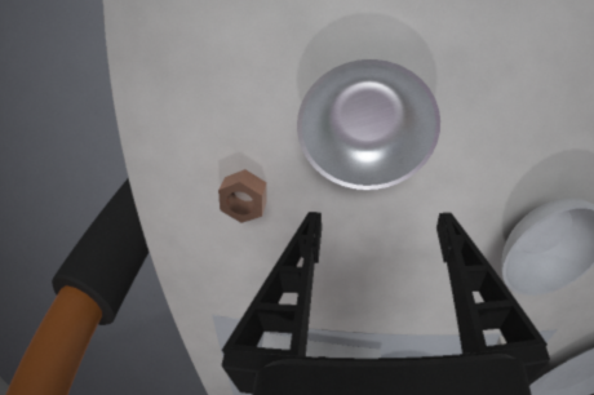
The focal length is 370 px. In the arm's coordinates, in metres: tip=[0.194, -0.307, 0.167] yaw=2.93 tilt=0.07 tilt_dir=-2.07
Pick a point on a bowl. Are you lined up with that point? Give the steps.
Bowl: at (368, 124)
Going straight down, the gripper lands at: (368, 115)
Error right in the picture ≈ 0.000 m
Error up in the picture ≈ -0.006 m
Picture right, in the arm's axes = (cos(yaw), sin(yaw)) = (cos(2.93), sin(2.93)) = (-0.978, 0.210)
Picture up, in the arm's axes = (-sin(yaw), cos(yaw)) = (-0.210, -0.978)
Move = error right · picture right + error up · picture up = 0.000 · (-0.978, 0.210) + (-0.006) · (-0.210, -0.978) = (0.001, 0.006) m
Goal = tip + move = (0.194, -0.307) + (0.001, 0.006) = (0.195, -0.301) m
Length of the move = √(0.001² + 0.006²) = 0.006 m
Lined up (within 0.02 m)? 0.006 < 0.02, so yes
